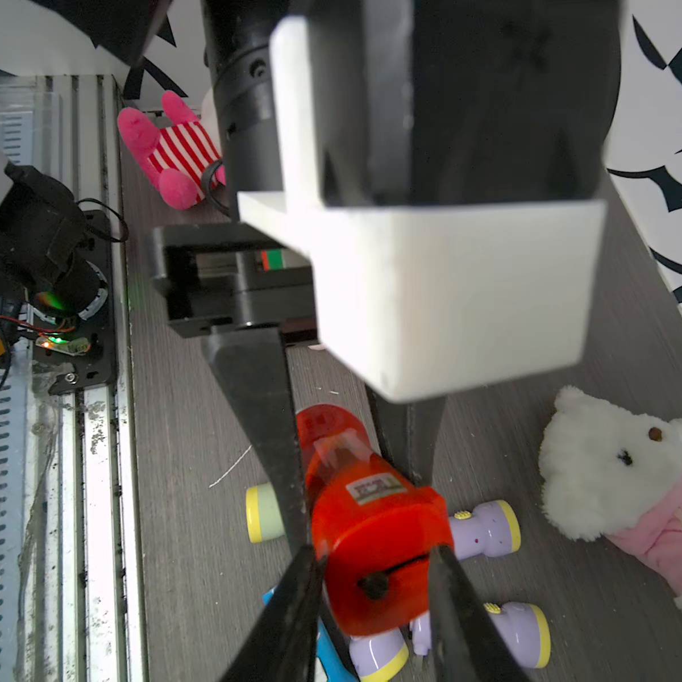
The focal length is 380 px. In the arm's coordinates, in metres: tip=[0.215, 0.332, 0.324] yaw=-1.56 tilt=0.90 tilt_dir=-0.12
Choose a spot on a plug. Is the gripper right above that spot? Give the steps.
Plug: at (375, 584)
Going straight down, the gripper lands at: (382, 560)
Gap right in the image ~ -0.002 m
Gap up in the image ~ -0.006 m
Image right, in the arm's axes = (cos(yaw), sin(yaw)) = (cos(-1.56), sin(-1.56)) = (0.011, -1.000)
Image up, in the arm's axes = (-sin(yaw), cos(yaw)) = (1.000, 0.011)
Move = gap right * image right + gap up * image up = -0.002 * (0.011, -1.000) + (-0.006) * (1.000, 0.011) = (-0.006, 0.002) m
Target = tip + move = (0.215, 0.332) + (-0.006, 0.002) = (0.209, 0.334) m
Distance to move = sqrt((-0.006)**2 + 0.002**2) = 0.006 m
Lined up (within 0.02 m)? 0.006 < 0.02, so yes
